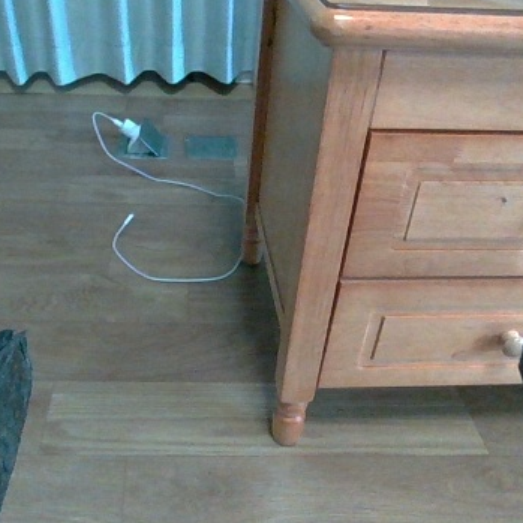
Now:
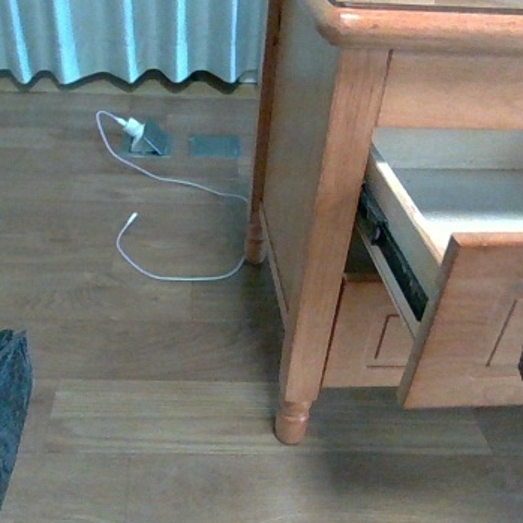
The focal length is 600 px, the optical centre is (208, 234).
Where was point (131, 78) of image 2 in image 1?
[127, 80]
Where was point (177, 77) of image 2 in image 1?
[173, 78]
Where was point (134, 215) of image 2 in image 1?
[130, 216]
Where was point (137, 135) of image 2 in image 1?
[133, 136]
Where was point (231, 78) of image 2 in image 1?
[227, 79]
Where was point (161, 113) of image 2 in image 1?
[157, 114]
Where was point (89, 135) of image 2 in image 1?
[85, 136]
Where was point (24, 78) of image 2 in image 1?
[20, 80]
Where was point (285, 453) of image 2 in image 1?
[282, 454]
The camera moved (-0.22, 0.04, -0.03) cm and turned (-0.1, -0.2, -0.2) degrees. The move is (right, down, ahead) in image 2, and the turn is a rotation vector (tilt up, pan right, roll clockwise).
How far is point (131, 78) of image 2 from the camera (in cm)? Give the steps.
In image 1: (127, 80)
Lens distortion: small
With the camera's turn undone = (127, 80) rotated by (0.1, 0.2, 0.2) degrees = (130, 79)
Parallax in x = 130 - 131 = -1 px, too small to triangulate
Estimated depth ≈ 159.2 cm
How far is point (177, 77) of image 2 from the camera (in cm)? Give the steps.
In image 1: (173, 78)
Lens distortion: small
With the camera's turn undone = (173, 78) rotated by (0.1, 0.2, 0.2) degrees = (176, 77)
Parallax in x = 176 - 177 = -1 px, too small to triangulate
Estimated depth ≈ 160.8 cm
